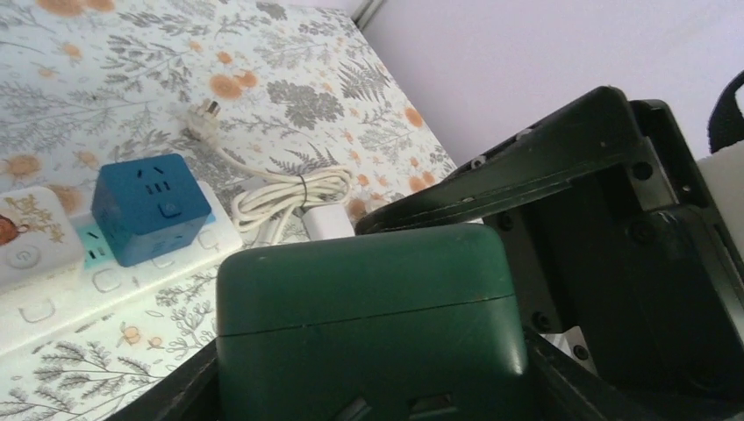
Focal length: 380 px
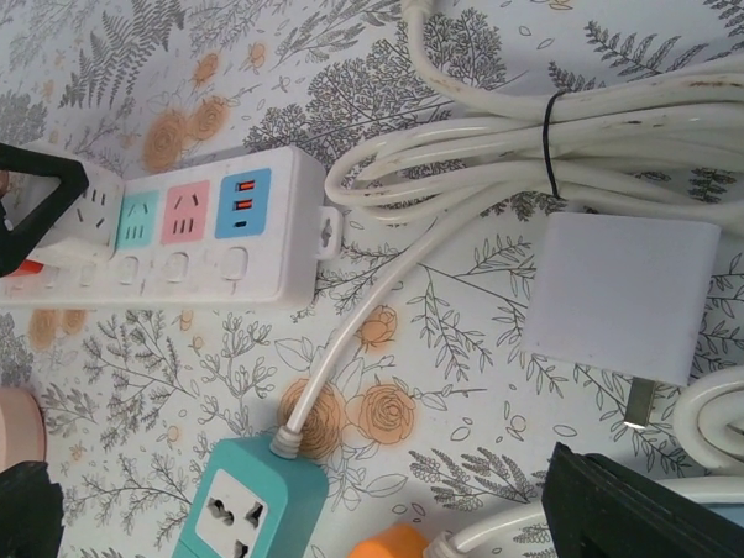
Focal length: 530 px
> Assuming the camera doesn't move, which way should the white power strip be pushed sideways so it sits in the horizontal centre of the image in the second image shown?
Right.
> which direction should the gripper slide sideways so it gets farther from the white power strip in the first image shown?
Right.
